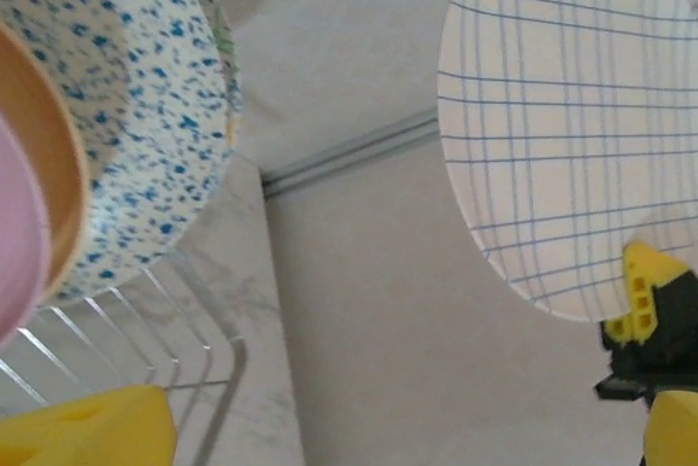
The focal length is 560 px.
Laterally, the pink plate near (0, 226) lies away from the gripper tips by 18.7 centimetres to the left.
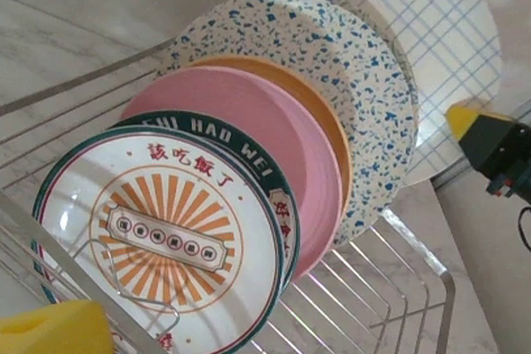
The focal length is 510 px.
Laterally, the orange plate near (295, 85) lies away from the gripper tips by 4.0 centimetres to the left.
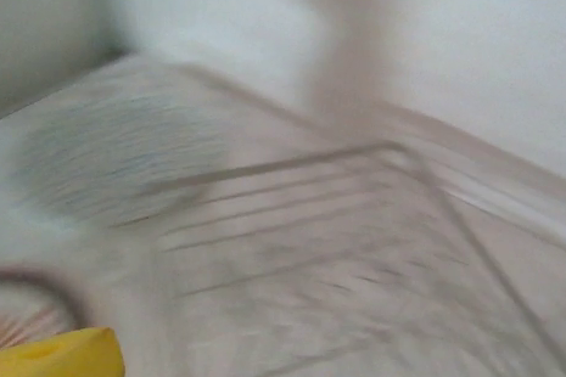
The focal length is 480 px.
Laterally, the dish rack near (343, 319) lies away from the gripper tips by 1.4 centimetres to the left.
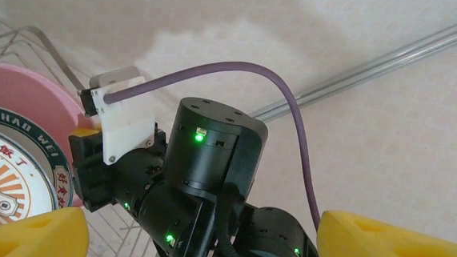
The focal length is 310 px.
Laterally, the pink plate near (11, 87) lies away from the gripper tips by 20.1 centimetres to the left.
